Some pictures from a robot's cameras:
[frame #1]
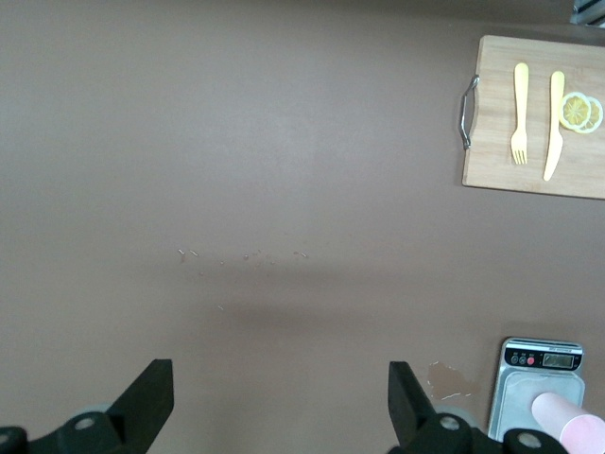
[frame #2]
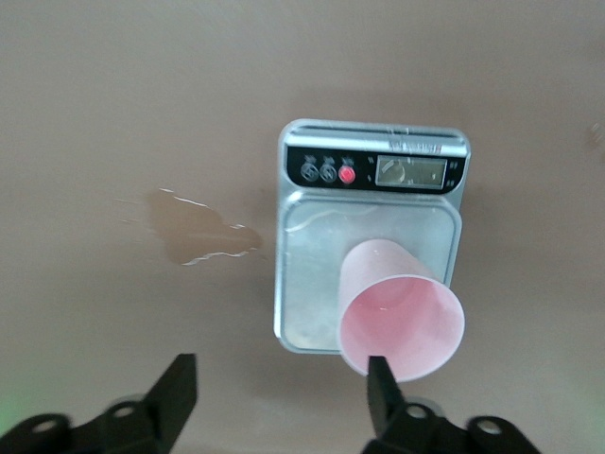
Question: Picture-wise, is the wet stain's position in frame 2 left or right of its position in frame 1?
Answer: Left

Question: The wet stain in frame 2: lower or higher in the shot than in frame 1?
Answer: Higher

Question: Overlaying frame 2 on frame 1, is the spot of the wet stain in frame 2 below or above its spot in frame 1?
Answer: Above

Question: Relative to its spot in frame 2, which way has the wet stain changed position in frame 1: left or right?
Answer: Right

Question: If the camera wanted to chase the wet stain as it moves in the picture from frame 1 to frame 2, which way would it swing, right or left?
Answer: Left

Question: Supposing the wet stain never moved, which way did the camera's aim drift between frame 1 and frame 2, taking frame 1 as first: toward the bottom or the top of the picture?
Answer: The bottom

